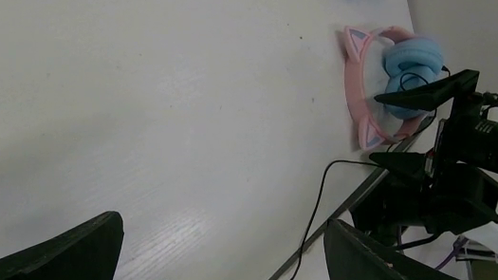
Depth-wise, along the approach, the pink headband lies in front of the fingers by 304 millimeters.
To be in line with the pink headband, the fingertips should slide 196 millimeters to the right.
